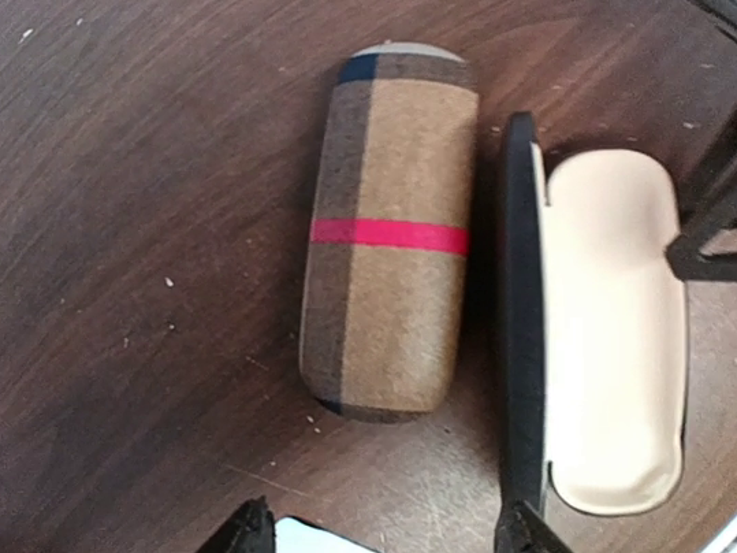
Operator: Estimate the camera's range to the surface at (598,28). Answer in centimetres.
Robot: Close to 20.7 cm.
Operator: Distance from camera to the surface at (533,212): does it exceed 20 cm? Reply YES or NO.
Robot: NO
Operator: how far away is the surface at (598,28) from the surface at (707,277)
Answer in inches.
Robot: They're about 5.9 in apart.
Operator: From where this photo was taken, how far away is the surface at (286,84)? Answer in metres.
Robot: Its depth is about 0.216 m.
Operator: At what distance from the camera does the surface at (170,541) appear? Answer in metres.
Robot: The depth is 0.197 m.
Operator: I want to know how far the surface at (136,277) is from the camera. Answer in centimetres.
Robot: Roughly 21.3 cm from the viewpoint.
